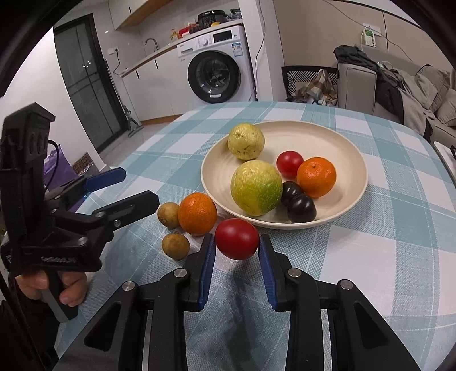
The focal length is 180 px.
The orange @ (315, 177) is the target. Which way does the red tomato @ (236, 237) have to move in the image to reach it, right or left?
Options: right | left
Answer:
right
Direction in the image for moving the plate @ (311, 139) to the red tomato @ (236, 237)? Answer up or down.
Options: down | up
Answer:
down
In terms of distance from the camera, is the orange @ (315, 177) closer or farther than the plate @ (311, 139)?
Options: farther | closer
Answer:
closer
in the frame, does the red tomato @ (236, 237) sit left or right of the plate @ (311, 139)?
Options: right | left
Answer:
left
